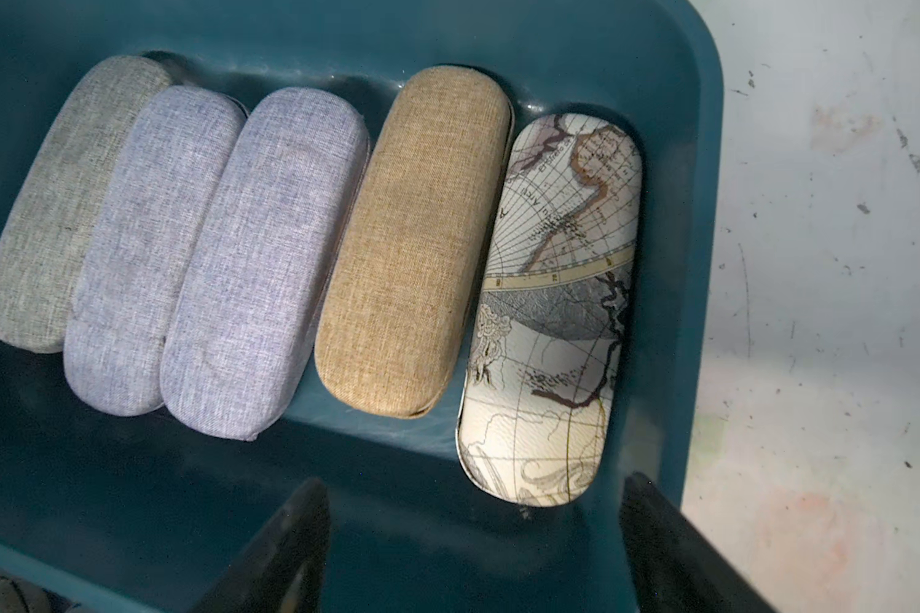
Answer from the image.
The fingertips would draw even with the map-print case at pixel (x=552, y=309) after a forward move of 81 millimetres.
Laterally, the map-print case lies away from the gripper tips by 37 millimetres to the right.
